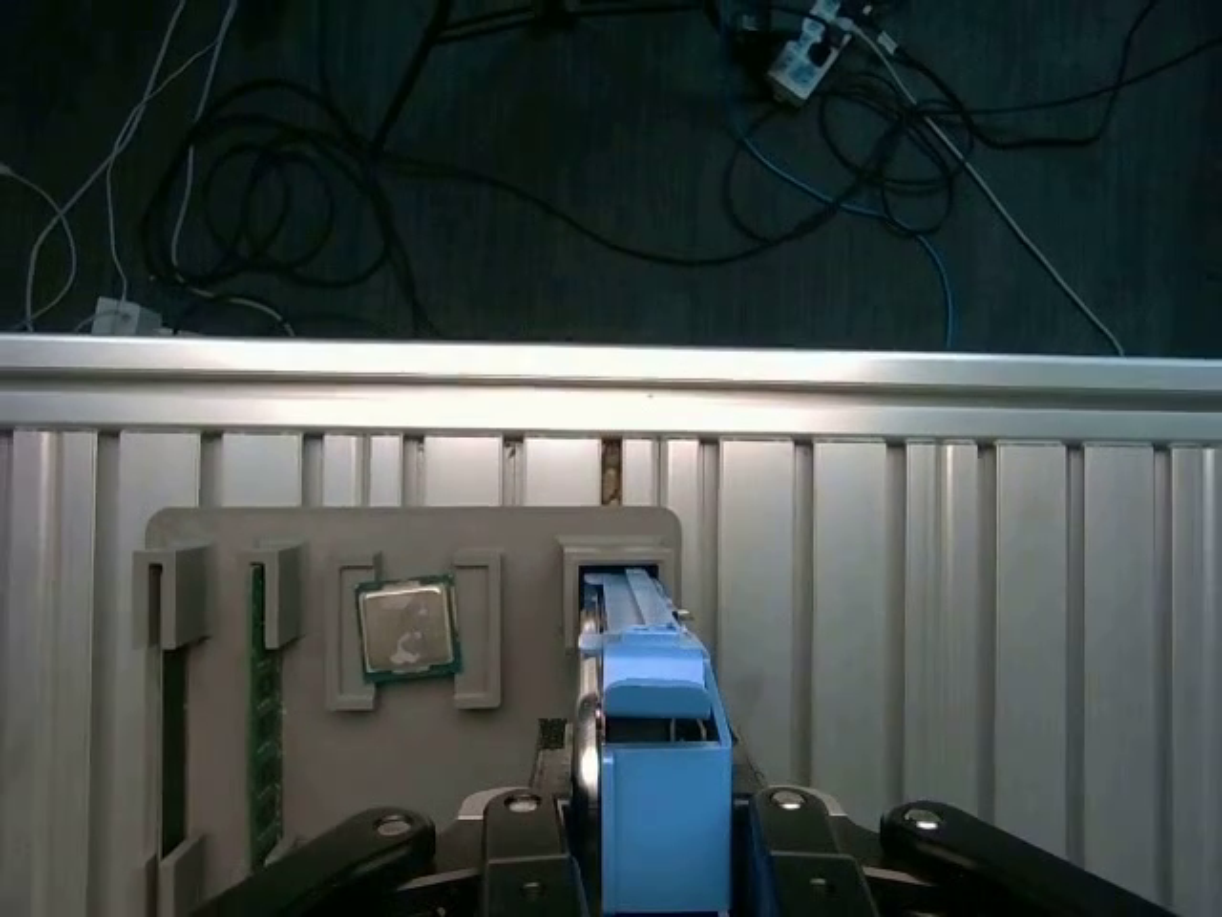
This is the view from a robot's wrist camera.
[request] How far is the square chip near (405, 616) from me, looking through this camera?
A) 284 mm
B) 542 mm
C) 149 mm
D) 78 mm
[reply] A)
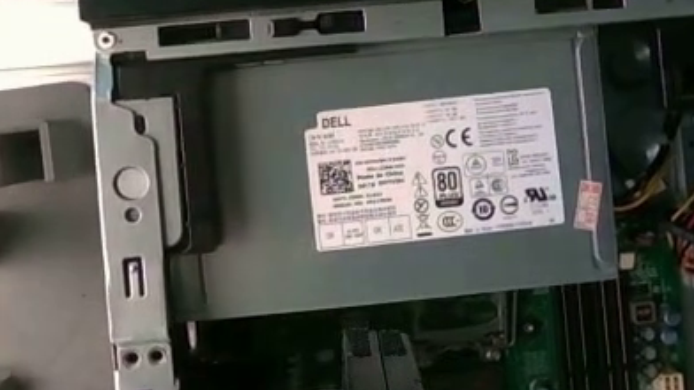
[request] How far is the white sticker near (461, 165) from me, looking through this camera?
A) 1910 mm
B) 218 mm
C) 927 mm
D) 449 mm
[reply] B)
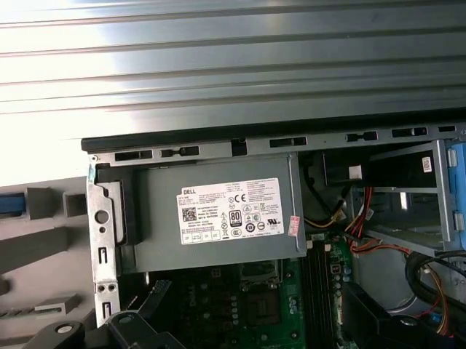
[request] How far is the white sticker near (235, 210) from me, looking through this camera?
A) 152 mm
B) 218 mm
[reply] B)
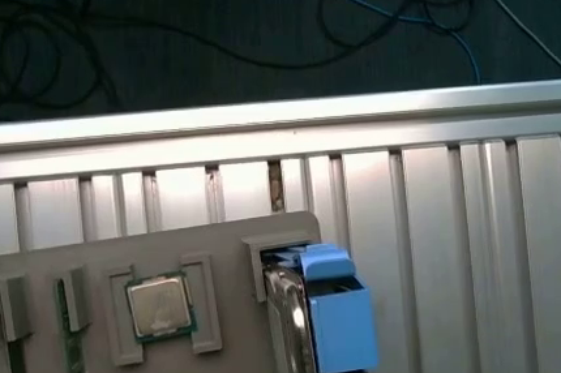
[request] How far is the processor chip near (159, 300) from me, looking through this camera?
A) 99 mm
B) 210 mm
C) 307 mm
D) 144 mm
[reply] C)
